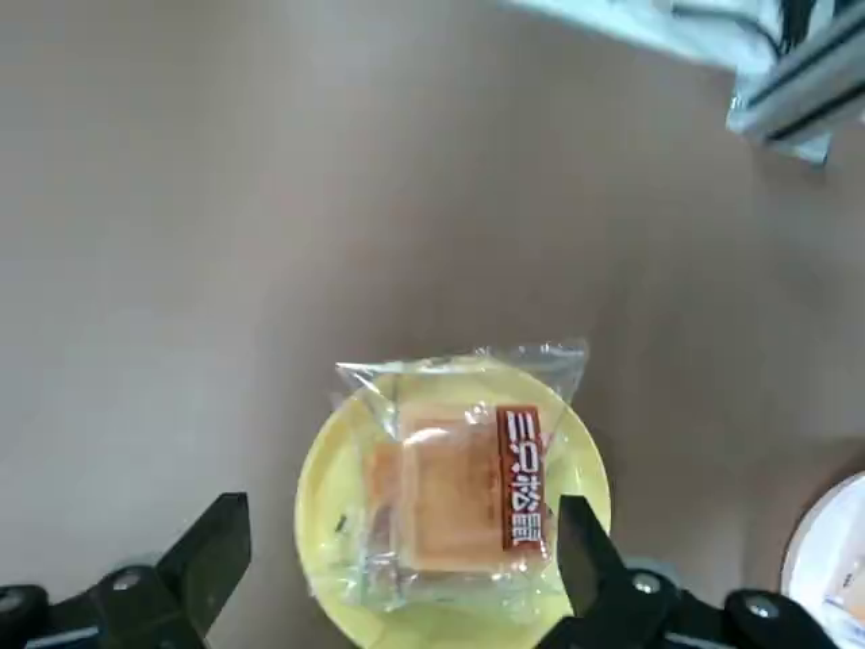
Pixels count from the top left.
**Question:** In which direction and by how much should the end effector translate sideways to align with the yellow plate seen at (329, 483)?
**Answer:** 2.3 in left

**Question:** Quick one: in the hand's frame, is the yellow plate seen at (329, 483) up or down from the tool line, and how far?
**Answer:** 2.4 in down

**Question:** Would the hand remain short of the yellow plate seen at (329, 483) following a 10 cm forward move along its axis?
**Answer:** yes

